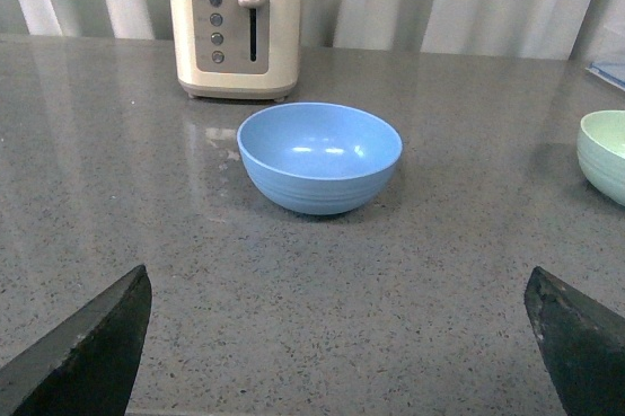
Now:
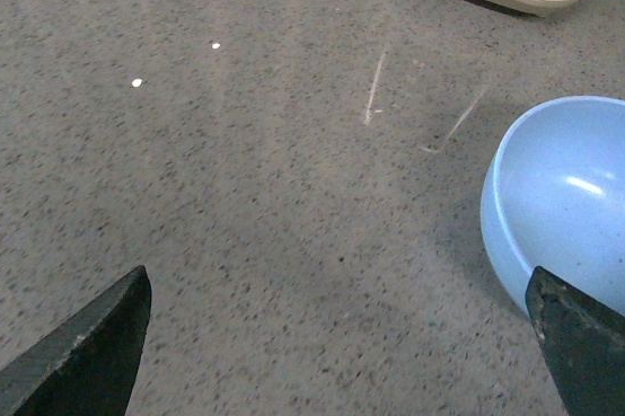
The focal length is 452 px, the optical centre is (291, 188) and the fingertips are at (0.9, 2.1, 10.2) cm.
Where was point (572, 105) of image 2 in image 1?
[272, 112]
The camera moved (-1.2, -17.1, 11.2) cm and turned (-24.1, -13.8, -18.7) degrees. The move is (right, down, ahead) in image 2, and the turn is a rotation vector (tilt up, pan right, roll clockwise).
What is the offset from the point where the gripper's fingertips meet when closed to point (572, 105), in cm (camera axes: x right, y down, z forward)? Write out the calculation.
Match in image 1: (272, 112)
Lens distortion: small
With the camera's turn undone = (272, 112) rotated by (24.1, 13.8, 18.7) degrees = (456, -98)
Parallax in y = -98 − 105 = -203 px
Pixels from centre = -98 − 188 = -286 px
Depth = (focal length × move down − pixels from centre × move ahead) / parallax = (452 × (-17.1) − (-286) × 11.2) / (-203) = (-7729.2 − (-3203.2)) / (-203) = -4526 / (-203) = 22.3 cm
Right of the camera = (x − centre x) × depth / focal length = (572 − 291) × 22.3 / 452 = 13.9 cm
Down from the camera = (y − centre y) × depth / focal length = (105 − 188) × 22.3 / 452 = -4.1 cm
From the fingertips = (right, down, depth) − fingertips = (13.9, -4.1, 22.3) − (0.9, 2.1, 10.2) = (13.0, -6.2, 12.1) cm
Would the fingertips close on that exact spot? no
